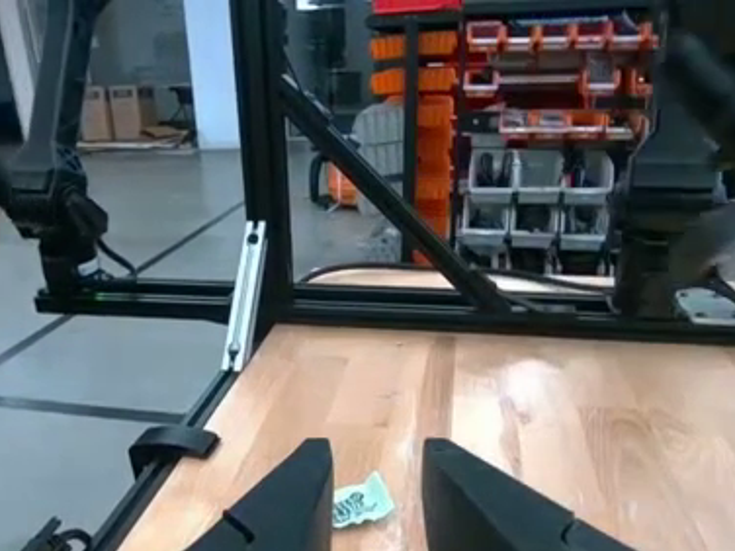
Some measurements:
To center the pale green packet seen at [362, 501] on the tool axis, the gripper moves 2 cm to the right and 17 cm down.
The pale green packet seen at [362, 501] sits 29 cm from the gripper's fingertips.
